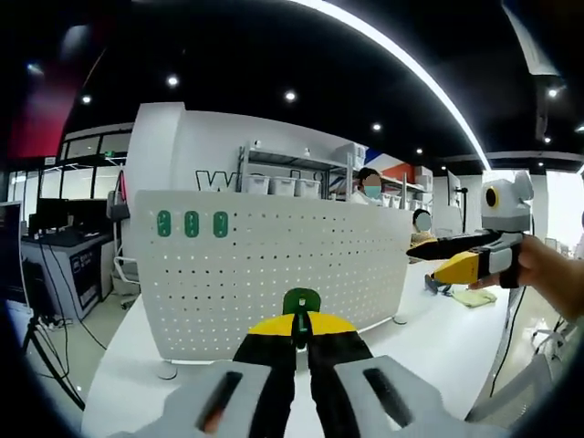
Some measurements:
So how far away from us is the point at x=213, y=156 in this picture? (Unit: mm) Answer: It's 2443 mm away.
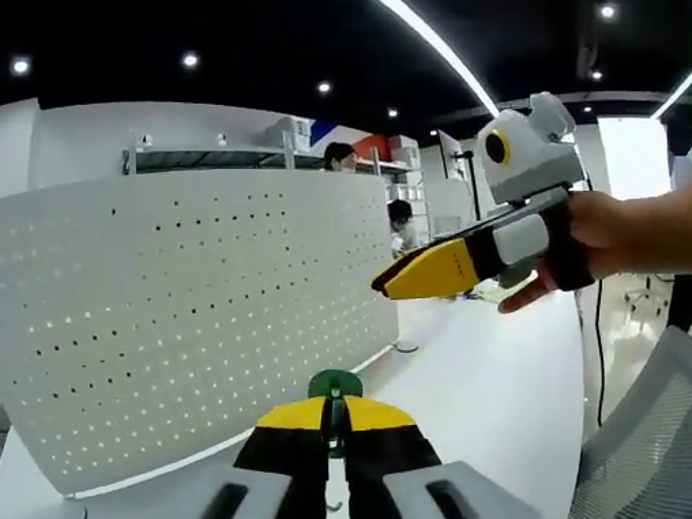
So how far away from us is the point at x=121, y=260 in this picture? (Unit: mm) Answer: It's 239 mm away.
